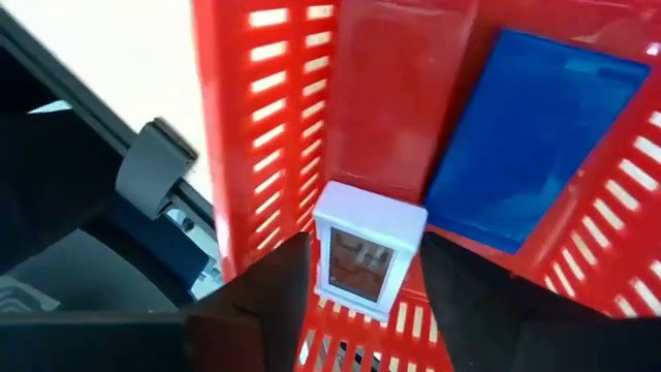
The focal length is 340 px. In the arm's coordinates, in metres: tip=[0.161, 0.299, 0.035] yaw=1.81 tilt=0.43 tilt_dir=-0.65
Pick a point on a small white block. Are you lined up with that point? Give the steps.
Small white block: pixel (366, 247)
Where the gripper would land: (364, 244)
Offset right in the image ≈ 0.002 m
Offset up in the image ≈ 0.003 m
Image right, in the arm's axes = (cos(yaw), sin(yaw)) = (cos(1.81), sin(1.81)) = (-0.237, 0.972)
Image up, in the arm's axes = (-sin(yaw), cos(yaw)) = (-0.972, -0.237)
Move = offset right × image right + offset up × image up = 0.002 × (-0.237, 0.972) + 0.003 × (-0.972, -0.237) = (-0.003, 0.001) m
Goal = tip + move = (0.161, 0.299) + (-0.003, 0.001) = (0.158, 0.300) m
Distance to move = √((-0.003)² + 0.001²) = 0.003 m
Lined up (within 0.02 m)? 0.003 < 0.02, so yes
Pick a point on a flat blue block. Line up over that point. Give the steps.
Flat blue block: pixel (527, 135)
Where the gripper would land: (364, 244)
Offset right in the image ≈ 0.040 m
Offset up in the image ≈ 0.037 m
Image right, in the arm's axes = (cos(yaw), sin(yaw)) = (cos(1.81), sin(1.81)) = (-0.237, 0.972)
Image up, in the arm's axes = (-sin(yaw), cos(yaw)) = (-0.972, -0.237)
Move = offset right × image right + offset up × image up = 0.040 × (-0.237, 0.972) + 0.037 × (-0.972, -0.237) = (-0.045, 0.030) m
Goal = tip + move = (0.161, 0.299) + (-0.045, 0.030) = (0.116, 0.329) m
Distance to move = √((-0.045)² + 0.030²) = 0.054 m
Lined up to begin with (within 0.02 m)? 0.054 ≥ 0.02, so no
